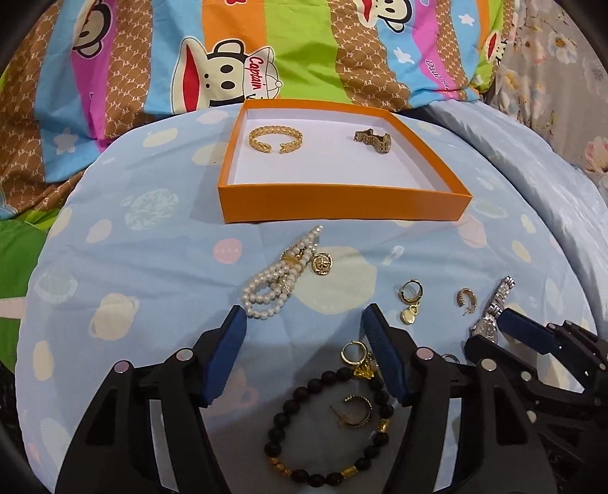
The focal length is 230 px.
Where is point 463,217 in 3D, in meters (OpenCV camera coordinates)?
(0.158, -0.029, 0.192)

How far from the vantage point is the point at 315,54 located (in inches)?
14.26

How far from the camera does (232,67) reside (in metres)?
0.321

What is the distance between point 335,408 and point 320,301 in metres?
0.061

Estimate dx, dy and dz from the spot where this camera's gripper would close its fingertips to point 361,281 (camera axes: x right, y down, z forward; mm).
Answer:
(36, -13, 9)

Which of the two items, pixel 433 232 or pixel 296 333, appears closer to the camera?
pixel 296 333

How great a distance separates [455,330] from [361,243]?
3.50 inches

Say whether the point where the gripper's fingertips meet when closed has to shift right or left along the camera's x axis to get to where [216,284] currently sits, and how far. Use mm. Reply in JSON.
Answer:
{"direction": "left", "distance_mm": 52}

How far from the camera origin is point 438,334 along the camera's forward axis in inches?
4.71

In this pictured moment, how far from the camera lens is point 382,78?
0.386 meters

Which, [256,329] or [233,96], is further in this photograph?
[233,96]

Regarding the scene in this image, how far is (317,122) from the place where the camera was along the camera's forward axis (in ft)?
0.933

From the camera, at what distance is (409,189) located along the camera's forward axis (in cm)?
15.2

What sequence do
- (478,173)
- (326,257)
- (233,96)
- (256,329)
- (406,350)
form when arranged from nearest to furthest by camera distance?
(406,350)
(256,329)
(326,257)
(478,173)
(233,96)

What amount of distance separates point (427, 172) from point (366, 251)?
144mm

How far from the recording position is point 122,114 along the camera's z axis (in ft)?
0.952

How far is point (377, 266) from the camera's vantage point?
14.7 cm

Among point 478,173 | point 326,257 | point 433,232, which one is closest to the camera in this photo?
point 326,257

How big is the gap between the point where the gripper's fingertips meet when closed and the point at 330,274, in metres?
0.026

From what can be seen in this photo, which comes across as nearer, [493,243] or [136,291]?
[136,291]

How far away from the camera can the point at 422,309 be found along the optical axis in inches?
5.12

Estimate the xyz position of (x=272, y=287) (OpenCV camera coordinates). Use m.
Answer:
(-0.018, 0.023, 0.132)

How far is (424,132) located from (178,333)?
0.435 metres

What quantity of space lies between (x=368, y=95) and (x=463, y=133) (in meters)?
0.217

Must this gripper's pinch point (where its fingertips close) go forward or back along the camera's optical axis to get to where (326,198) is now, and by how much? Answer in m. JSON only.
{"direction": "forward", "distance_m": 0.021}

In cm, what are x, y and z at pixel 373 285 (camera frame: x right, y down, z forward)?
(4.3, 2.4, 13.9)

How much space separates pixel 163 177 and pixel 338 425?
0.785 ft
